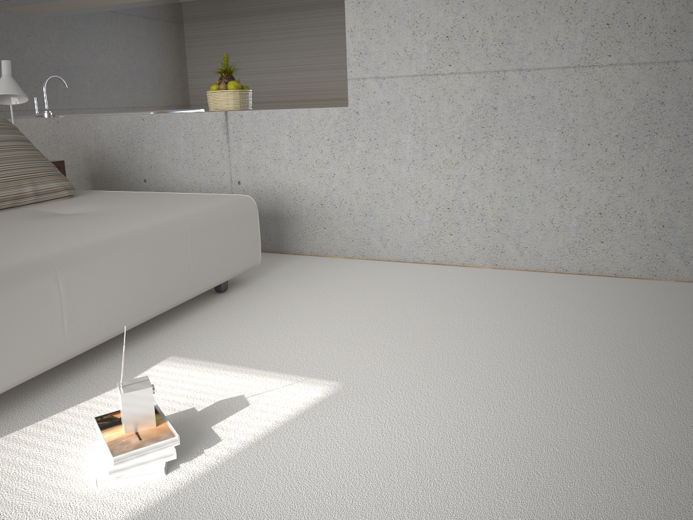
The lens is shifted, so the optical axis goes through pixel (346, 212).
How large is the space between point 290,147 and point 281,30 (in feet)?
15.9

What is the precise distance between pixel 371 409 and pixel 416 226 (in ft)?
6.33

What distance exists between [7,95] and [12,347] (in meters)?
2.67

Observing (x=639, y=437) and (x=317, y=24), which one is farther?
(x=317, y=24)

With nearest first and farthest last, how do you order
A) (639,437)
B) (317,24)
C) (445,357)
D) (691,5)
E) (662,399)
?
(639,437) → (662,399) → (445,357) → (691,5) → (317,24)

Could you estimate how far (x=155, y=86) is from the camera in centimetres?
851

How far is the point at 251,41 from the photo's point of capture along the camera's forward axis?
8646 mm

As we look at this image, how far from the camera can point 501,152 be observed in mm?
3561

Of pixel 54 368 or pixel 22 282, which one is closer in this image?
pixel 22 282

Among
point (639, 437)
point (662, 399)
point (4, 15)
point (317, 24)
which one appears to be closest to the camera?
point (639, 437)

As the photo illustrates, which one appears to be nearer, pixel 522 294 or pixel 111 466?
pixel 111 466

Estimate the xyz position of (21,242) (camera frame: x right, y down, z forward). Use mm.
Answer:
(-1343, 124, 2476)

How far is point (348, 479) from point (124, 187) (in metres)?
3.65

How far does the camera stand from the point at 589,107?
3.33 meters

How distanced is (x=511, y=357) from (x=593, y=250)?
1340 millimetres

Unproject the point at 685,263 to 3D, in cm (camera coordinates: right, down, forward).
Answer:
(186, 28, 328)

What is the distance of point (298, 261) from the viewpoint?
158 inches

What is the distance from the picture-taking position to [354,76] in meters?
3.83

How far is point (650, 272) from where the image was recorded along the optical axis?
3.36m

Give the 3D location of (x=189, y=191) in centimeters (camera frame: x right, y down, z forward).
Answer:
(-118, -15, 450)

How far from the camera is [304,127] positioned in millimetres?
4032

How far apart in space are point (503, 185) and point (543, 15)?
0.98 meters

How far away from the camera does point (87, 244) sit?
7.98 feet
